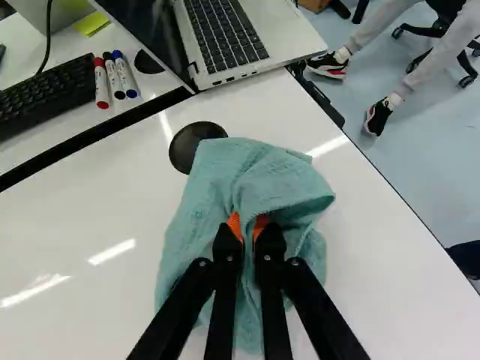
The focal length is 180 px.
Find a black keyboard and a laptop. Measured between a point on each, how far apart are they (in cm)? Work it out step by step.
Black keyboard: pixel (230, 44), depth ≈ 30.7 cm
Laptop: pixel (212, 43), depth ≈ 31.0 cm
Offset across the image ≈ 3.2 cm
Depth offset = 31.0 − 30.7 = 0.3 cm
Distance = √(offset across the image² + depth offset²) = √(3.2² + 0.3²) = 3.2 cm
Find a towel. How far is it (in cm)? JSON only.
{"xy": [250, 178], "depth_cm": 15.1}
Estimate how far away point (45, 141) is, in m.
0.285
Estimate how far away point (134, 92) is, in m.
0.296
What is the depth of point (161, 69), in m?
0.322
